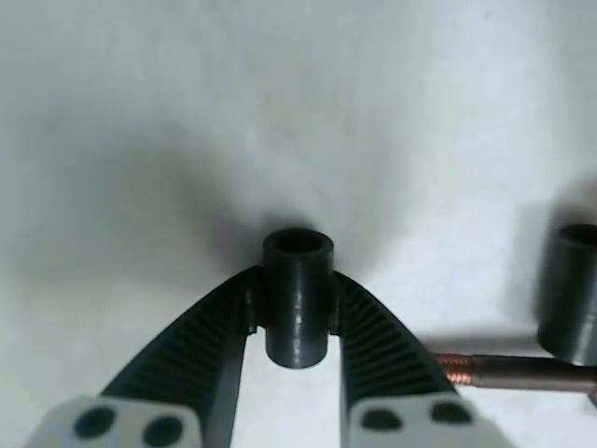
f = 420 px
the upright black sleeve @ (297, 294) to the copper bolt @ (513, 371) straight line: 8.6 cm
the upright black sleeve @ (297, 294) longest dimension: 4.4 cm
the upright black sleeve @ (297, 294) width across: 2.0 cm
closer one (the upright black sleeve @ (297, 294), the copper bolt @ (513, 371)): the upright black sleeve
